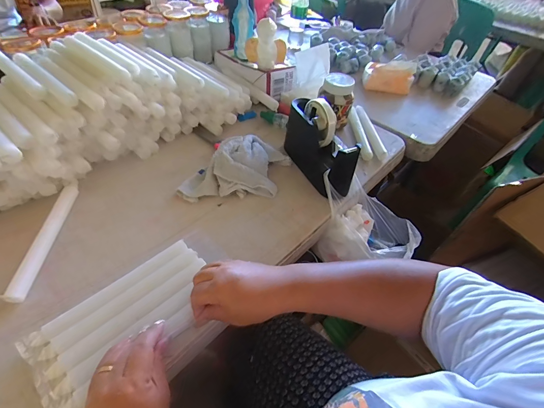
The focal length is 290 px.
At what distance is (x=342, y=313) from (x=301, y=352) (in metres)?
0.20

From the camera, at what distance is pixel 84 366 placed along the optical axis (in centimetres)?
31.7

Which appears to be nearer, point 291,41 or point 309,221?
point 309,221

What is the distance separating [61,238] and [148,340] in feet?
0.83

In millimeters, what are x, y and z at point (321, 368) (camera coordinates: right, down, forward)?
(78, 260, 460)

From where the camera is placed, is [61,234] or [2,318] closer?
[2,318]

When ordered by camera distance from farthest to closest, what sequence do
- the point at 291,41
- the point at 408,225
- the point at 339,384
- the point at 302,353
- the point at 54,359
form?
1. the point at 291,41
2. the point at 408,225
3. the point at 302,353
4. the point at 339,384
5. the point at 54,359

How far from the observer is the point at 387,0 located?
207.0 centimetres

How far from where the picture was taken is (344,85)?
2.033ft

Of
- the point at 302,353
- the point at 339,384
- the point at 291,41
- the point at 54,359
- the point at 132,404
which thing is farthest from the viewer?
the point at 291,41

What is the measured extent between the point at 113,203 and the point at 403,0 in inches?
56.69

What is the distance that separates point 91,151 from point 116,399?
1.349 feet

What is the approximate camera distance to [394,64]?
2.804 feet

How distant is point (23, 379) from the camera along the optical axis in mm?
315

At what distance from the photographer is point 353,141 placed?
658mm

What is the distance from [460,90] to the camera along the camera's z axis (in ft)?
2.87

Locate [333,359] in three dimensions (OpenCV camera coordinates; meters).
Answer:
(0.100, 0.255, 0.476)

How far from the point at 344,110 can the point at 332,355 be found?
493 millimetres

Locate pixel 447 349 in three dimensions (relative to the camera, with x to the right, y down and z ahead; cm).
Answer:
(17.3, 14.3, 28.6)

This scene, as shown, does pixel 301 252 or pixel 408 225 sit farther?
pixel 408 225

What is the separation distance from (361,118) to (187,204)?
46.1 centimetres

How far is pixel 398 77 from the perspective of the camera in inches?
32.93

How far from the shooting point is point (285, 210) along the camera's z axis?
0.51 metres
